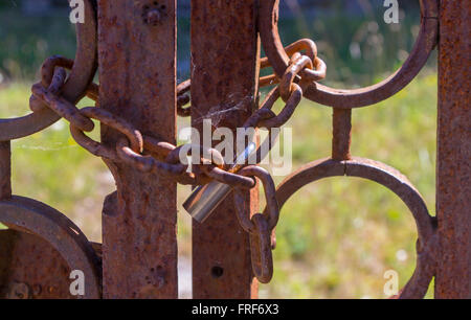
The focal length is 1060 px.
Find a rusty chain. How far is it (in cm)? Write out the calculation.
Location: (170, 153)
Opposite edges: (29, 105), (270, 176)
Size in pixels = sqrt((270 - 29)^2 + (176 - 105)^2) = 251 px
Physical size: about 25.2 cm
Depth = focal length * physical size / size in pixels = 1060 * 25.2 / 251 = 106.4 cm
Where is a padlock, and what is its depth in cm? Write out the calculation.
Location: (220, 189)
Opposite edges: (189, 214), (278, 130)
Size in pixels = sqrt((278 - 189)^2 + (214 - 130)^2) = 122 px
Physical size: about 12.7 cm
Depth = focal length * physical size / size in pixels = 1060 * 12.7 / 122 = 110.3 cm
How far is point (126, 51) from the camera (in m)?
1.067
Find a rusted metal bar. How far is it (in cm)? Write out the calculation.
Location: (341, 134)
Opposite edges: (340, 160), (342, 109)
Size in pixels = sqrt((342 - 340)^2 + (160 - 109)^2) = 51 px
Physical size: about 5.9 cm
Depth = focal length * physical size / size in pixels = 1060 * 5.9 / 51 = 122.6 cm
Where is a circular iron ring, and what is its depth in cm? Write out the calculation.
Location: (391, 185)
Opposite edges: (318, 160), (433, 254)
Size in pixels = sqrt((433 - 318)^2 + (254 - 160)^2) = 149 px
Physical size: about 17.1 cm
Depth = focal length * physical size / size in pixels = 1060 * 17.1 / 149 = 121.7 cm
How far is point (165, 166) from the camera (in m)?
1.014
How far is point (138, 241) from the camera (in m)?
1.092
